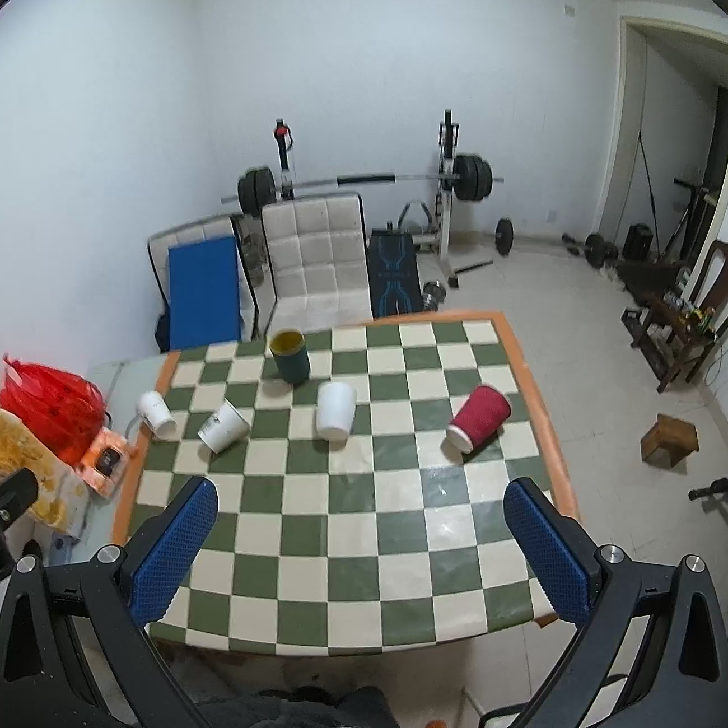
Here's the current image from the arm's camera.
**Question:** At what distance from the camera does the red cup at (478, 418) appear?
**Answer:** Close to 55.5 centimetres.

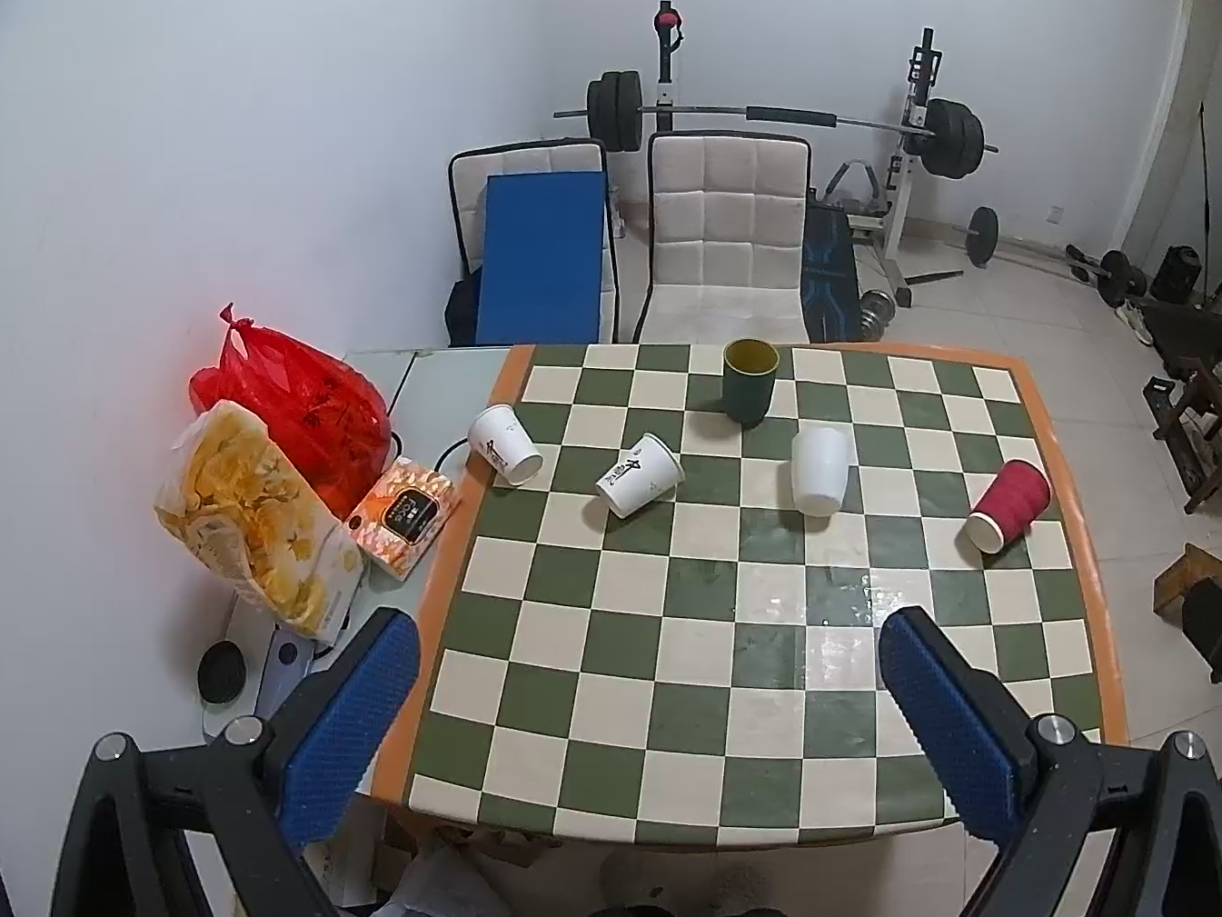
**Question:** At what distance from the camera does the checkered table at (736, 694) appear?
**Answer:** Close to 52.1 centimetres.

